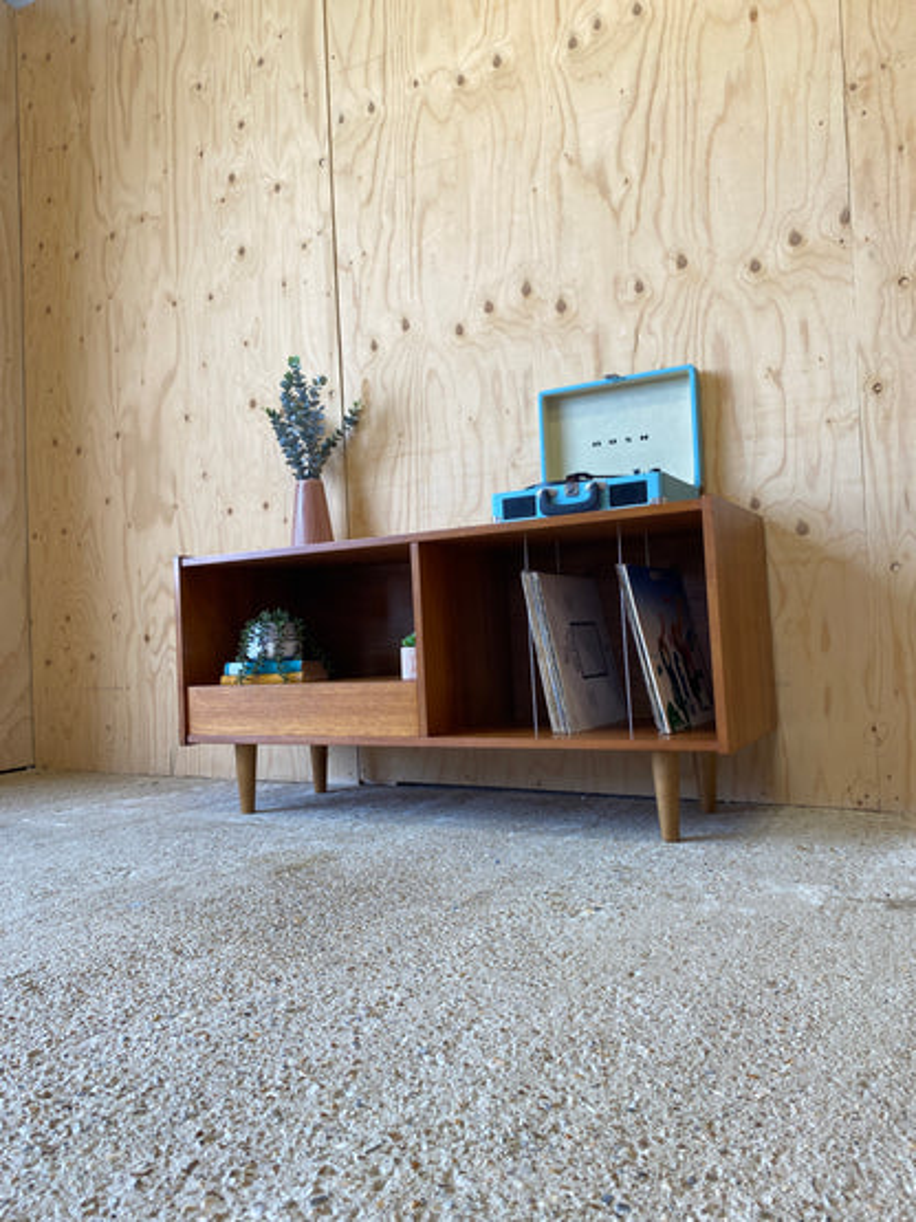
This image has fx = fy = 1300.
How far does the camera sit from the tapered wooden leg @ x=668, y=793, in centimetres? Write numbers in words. Two hundred thirty-six centimetres
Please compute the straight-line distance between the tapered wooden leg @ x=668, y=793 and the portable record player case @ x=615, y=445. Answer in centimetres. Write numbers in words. Eighty-three centimetres
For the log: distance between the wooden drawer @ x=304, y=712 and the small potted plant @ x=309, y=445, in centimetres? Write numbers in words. Seventy-two centimetres
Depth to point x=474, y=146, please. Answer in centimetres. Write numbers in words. Three hundred centimetres
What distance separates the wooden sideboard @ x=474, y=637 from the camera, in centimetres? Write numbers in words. Two hundred seventy-three centimetres
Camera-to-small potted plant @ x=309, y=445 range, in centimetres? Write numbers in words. Three hundred seven centimetres
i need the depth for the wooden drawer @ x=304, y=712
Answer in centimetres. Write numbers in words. Two hundred sixty-eight centimetres
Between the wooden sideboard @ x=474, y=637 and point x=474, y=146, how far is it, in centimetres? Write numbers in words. One hundred seventeen centimetres
